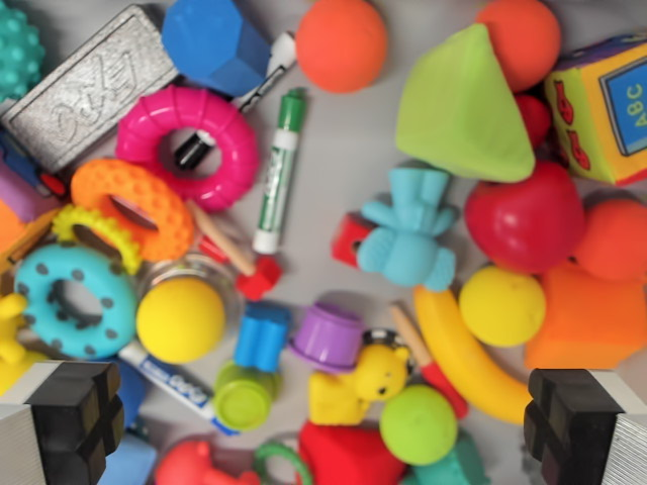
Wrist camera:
From the lens, the yellow ball at pixel (180, 317) is about 0.363m away.
Of the green marker at pixel (277, 173) and the lime green cone at pixel (460, 106), the one with the larger depth is the green marker.
Depth comparison of point (618, 149) and the green ball at pixel (419, 424): the farther is the green ball at pixel (419, 424).
The camera is separated from the red block at pixel (349, 239) by 0.379m.
Measured in 3D, the distance from the red apple at pixel (526, 222) to the red block at pixel (349, 239) is 0.122m.
Seen from the camera, the red apple at pixel (526, 222) lies at a depth of 0.342m.
The distance from the green ball at pixel (419, 424) to the yellow ball at pixel (180, 317) is 0.199m.
